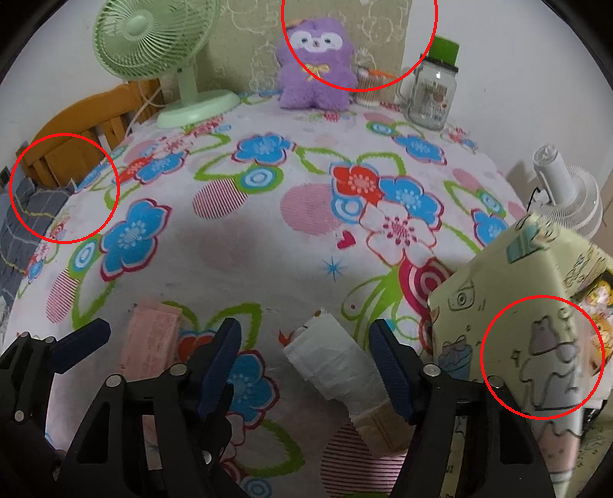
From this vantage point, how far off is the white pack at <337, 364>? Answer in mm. Approximately 108 mm.
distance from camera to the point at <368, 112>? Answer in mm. Approximately 353 mm.
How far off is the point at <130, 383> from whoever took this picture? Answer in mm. Approximately 62 mm.
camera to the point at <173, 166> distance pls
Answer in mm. Approximately 240 mm.
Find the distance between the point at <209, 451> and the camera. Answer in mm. Approximately 60 mm.
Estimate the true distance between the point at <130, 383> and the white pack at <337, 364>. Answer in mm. Approximately 93 mm.
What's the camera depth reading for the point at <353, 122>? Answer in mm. Approximately 315 mm.
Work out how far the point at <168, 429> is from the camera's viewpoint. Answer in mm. Approximately 45 mm.
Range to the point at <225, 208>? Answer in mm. Approximately 195 mm.
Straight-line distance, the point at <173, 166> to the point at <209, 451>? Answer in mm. Approximately 287 mm.
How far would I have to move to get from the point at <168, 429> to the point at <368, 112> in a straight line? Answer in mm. Approximately 469 mm.
